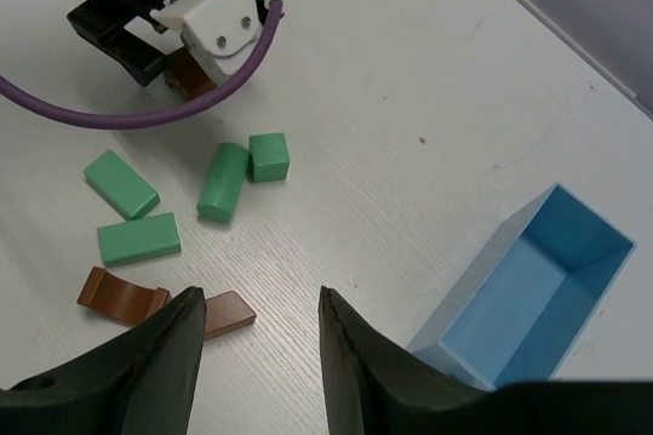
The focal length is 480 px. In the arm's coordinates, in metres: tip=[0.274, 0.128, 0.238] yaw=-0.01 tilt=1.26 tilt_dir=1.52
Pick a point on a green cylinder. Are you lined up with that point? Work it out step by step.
Green cylinder: at (225, 176)
Going straight down, the gripper lands at: (239, 375)
Offset right in the image: about -0.018 m
Offset up in the image: about 0.152 m
Image right, in the arm's axes = (cos(yaw), sin(yaw)) = (cos(-0.01), sin(-0.01)) = (1.000, -0.010)
Image up, in the arm's axes = (-sin(yaw), cos(yaw)) = (0.010, 1.000)
Move = offset right * image right + offset up * image up = -0.018 * (1.000, -0.010) + 0.152 * (0.010, 1.000) = (-0.016, 0.152) m
Target = tip + move = (0.274, 0.128) + (-0.016, 0.152) = (0.258, 0.280) m
Distance to move = sqrt((-0.016)^2 + 0.152^2) = 0.153 m
Lined up (within 0.02 m)? 0.153 >= 0.02, so no
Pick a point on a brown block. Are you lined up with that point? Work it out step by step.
Brown block: at (129, 303)
Going straight down, the gripper lands at: (239, 375)
Offset right in the image: about -0.083 m
Offset up in the image: about 0.048 m
Image right, in the arm's axes = (cos(yaw), sin(yaw)) = (cos(-0.01), sin(-0.01)) = (1.000, -0.010)
Image up, in the arm's axes = (-sin(yaw), cos(yaw)) = (0.010, 1.000)
Move = offset right * image right + offset up * image up = -0.083 * (1.000, -0.010) + 0.048 * (0.010, 1.000) = (-0.083, 0.049) m
Target = tip + move = (0.274, 0.128) + (-0.083, 0.049) = (0.191, 0.177) m
Distance to move = sqrt((-0.083)^2 + 0.049^2) = 0.096 m
Lined up (within 0.02 m)? 0.096 >= 0.02, so no
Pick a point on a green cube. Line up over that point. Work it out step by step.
Green cube: at (269, 149)
Going straight down, the gripper lands at: (239, 375)
Offset right in the image: about 0.017 m
Offset up in the image: about 0.177 m
Image right, in the arm's axes = (cos(yaw), sin(yaw)) = (cos(-0.01), sin(-0.01)) = (1.000, -0.010)
Image up, in the arm's axes = (-sin(yaw), cos(yaw)) = (0.010, 1.000)
Move = offset right * image right + offset up * image up = 0.017 * (1.000, -0.010) + 0.177 * (0.010, 1.000) = (0.019, 0.177) m
Target = tip + move = (0.274, 0.128) + (0.019, 0.177) = (0.293, 0.305) m
Distance to move = sqrt(0.019^2 + 0.177^2) = 0.178 m
Lined up before the move (within 0.02 m)? 0.178 >= 0.02, so no
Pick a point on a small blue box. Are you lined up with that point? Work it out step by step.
Small blue box: at (508, 324)
Going straight down, the gripper lands at: (239, 375)
Offset right in the image: about 0.221 m
Offset up in the image: about 0.044 m
Image right, in the arm's axes = (cos(yaw), sin(yaw)) = (cos(-0.01), sin(-0.01)) = (1.000, -0.010)
Image up, in the arm's axes = (-sin(yaw), cos(yaw)) = (0.010, 1.000)
Move = offset right * image right + offset up * image up = 0.221 * (1.000, -0.010) + 0.044 * (0.010, 1.000) = (0.221, 0.042) m
Target = tip + move = (0.274, 0.128) + (0.221, 0.042) = (0.495, 0.170) m
Distance to move = sqrt(0.221^2 + 0.042^2) = 0.225 m
Lined up (within 0.02 m)? 0.225 >= 0.02, so no
